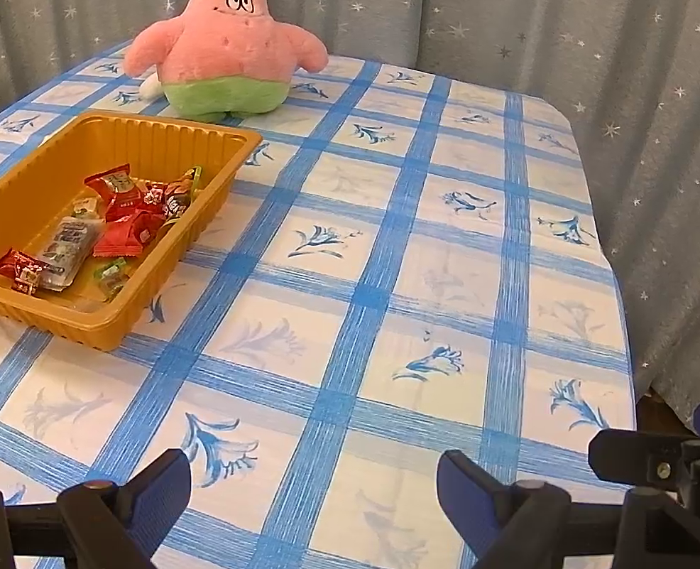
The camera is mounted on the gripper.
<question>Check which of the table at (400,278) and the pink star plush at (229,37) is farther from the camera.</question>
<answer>It's the pink star plush.</answer>
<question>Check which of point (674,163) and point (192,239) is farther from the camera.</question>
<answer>It's point (674,163).</answer>
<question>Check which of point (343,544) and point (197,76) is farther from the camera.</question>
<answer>It's point (197,76).</answer>
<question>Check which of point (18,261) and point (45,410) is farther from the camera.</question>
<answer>It's point (18,261).</answer>
